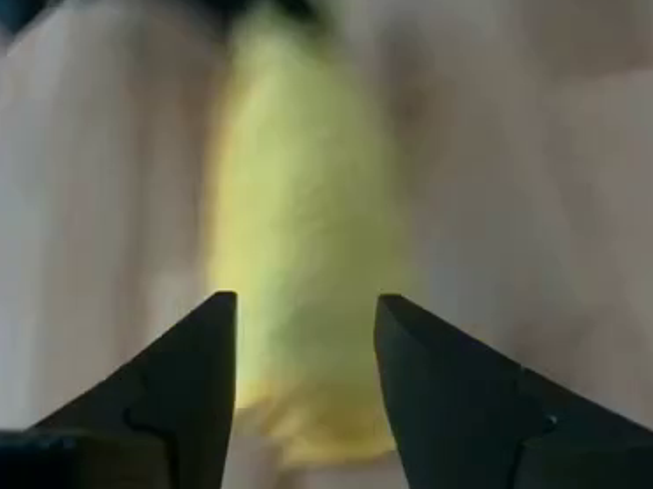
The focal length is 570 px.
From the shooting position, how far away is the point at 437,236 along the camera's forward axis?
0.548 feet

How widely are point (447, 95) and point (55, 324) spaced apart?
0.14 metres

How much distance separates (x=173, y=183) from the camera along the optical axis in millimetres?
188

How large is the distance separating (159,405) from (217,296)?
0.04 m

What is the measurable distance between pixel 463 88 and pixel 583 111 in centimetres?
3.5

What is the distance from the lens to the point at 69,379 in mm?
168

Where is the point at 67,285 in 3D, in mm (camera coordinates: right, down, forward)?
(-85, 14, 180)

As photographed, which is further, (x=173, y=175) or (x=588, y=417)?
(x=173, y=175)

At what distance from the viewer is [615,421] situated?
6.7cm

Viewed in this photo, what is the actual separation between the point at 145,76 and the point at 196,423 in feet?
0.57

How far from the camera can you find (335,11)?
0.20 m

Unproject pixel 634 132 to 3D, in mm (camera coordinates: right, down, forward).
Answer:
(87, -32, 170)

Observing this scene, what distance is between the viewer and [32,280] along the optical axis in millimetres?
183

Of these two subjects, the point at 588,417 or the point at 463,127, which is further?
the point at 463,127

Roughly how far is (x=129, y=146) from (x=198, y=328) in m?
0.13

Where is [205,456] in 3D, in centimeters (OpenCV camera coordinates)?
(-1.6, 2.7, 7.3)

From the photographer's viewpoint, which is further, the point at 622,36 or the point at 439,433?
the point at 622,36

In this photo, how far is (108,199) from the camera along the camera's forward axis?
189 mm

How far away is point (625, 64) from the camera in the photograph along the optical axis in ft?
0.58

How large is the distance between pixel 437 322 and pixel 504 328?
68 mm

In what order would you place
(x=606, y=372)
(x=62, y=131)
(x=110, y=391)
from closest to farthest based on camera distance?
1. (x=110, y=391)
2. (x=606, y=372)
3. (x=62, y=131)

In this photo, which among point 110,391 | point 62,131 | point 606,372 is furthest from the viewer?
point 62,131

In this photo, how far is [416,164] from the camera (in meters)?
0.18
